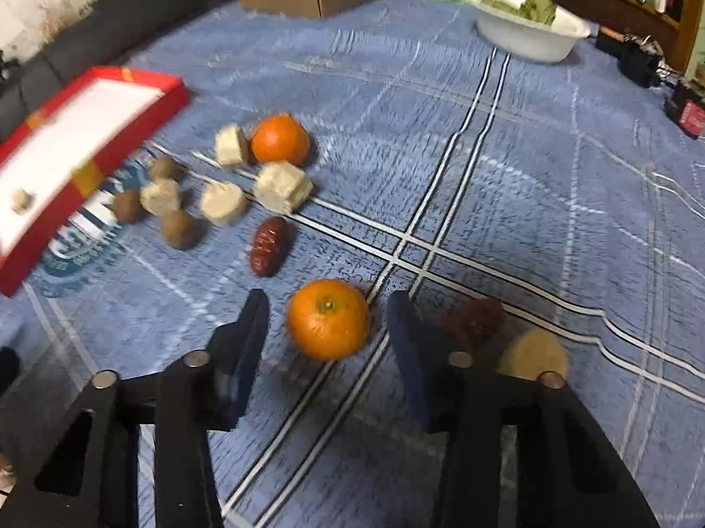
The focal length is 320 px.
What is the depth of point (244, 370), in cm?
7.8
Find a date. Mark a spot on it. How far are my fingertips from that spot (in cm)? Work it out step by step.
Where the fingertips would meet: at (329, 310), depth ≈ 12.9 cm
Date: at (269, 244), depth ≈ 15.3 cm
Forward = object depth − fingertip depth = 15.3 − 12.9 = 2.4 cm
Right of the fingertips ≈ -2.9 cm
Down from the fingertips ≈ -2.6 cm
Total distance = √(forward² + right² + down²) = √(2.4² + (-2.9)² + (-2.6)²) = 4.6 cm
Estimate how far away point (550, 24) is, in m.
0.25
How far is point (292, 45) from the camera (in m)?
0.32
